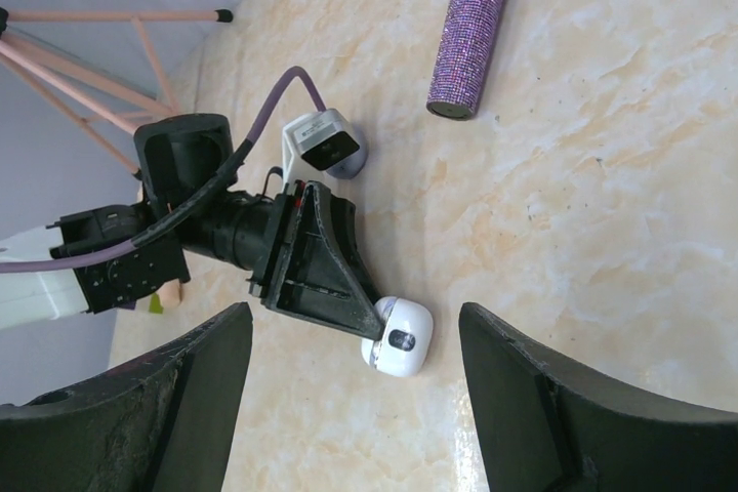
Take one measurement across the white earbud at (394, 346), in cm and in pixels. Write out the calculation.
Real size ~ 5.2 cm
Edge pixels: (386, 372), (409, 301)
Size in pixels = sqrt((409 - 386)**2 + (372 - 301)**2) = 75 px
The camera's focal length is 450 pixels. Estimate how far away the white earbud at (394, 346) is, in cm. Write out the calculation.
Depth = focal length * real size / size in pixels = 450 * 5.2 / 75 = 31.2 cm
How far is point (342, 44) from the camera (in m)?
0.484
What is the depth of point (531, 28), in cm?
32.2
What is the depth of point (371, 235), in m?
0.386
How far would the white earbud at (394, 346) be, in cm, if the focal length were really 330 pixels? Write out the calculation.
Depth = focal length * real size / size in pixels = 330 * 5.2 / 75 = 22.9 cm
